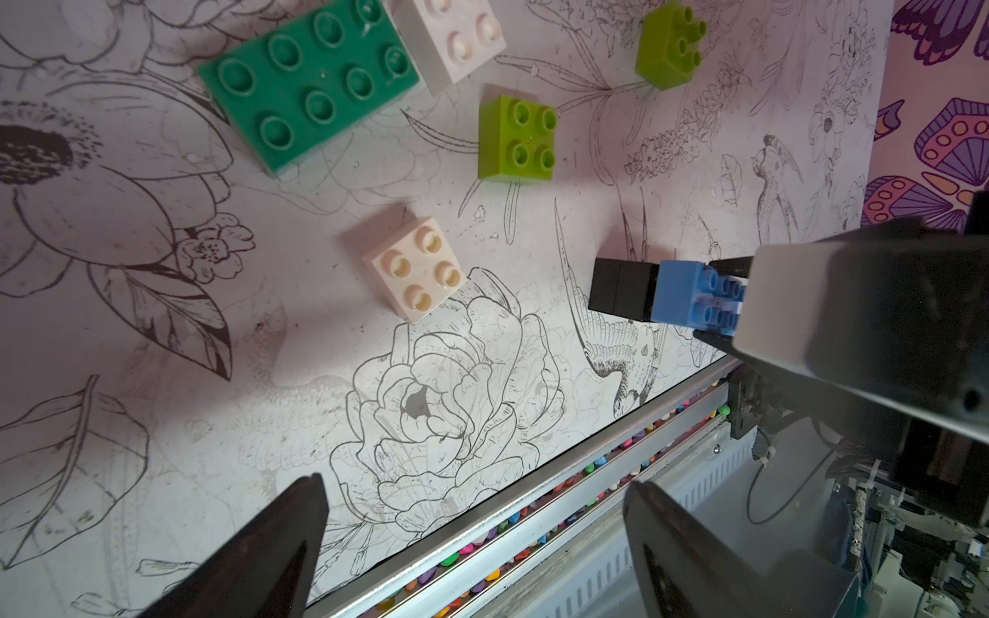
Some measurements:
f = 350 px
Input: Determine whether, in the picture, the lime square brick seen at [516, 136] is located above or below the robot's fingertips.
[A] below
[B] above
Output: B
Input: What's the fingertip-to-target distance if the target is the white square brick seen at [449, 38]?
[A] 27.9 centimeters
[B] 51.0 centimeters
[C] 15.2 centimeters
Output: C
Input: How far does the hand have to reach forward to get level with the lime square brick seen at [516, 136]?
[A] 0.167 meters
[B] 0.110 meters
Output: B
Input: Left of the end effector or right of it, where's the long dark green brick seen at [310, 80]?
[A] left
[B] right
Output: A
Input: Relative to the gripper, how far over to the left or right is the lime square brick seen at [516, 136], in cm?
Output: 1.7 centimeters right
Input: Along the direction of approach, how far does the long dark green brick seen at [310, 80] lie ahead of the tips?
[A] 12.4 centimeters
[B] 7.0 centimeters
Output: B
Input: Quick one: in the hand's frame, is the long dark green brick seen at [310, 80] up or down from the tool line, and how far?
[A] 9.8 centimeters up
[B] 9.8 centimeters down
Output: A
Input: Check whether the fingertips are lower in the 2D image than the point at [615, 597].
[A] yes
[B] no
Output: B
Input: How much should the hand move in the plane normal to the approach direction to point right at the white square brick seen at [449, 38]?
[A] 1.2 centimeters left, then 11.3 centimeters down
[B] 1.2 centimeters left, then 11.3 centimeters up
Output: B
